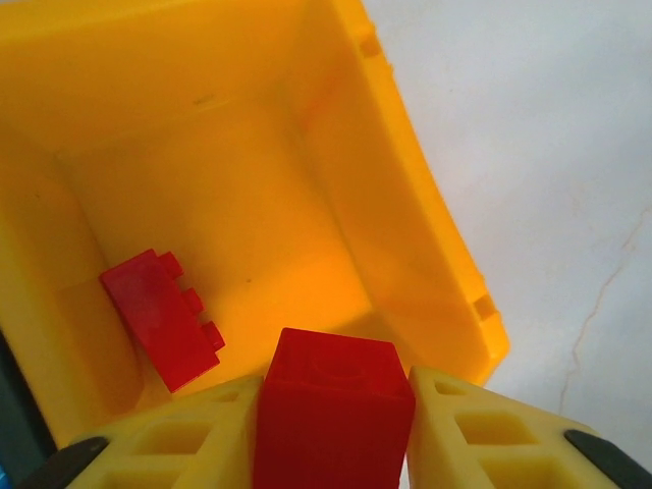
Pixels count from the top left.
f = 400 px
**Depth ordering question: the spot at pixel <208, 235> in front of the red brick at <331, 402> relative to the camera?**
no

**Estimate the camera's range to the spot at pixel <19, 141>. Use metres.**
The depth is 0.124 metres.

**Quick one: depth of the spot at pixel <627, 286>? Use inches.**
Approximately 9.7 inches.

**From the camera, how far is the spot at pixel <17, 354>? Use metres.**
It's 0.089 metres away.

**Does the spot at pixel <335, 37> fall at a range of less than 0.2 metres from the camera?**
yes

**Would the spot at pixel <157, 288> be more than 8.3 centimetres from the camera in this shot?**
yes

